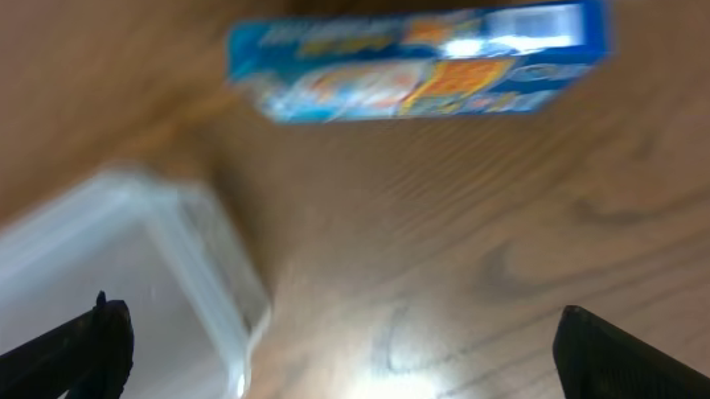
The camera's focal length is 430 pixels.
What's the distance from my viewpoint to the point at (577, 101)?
11.1 inches.
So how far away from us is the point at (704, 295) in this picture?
11.2 inches.
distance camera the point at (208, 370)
12.2 inches.
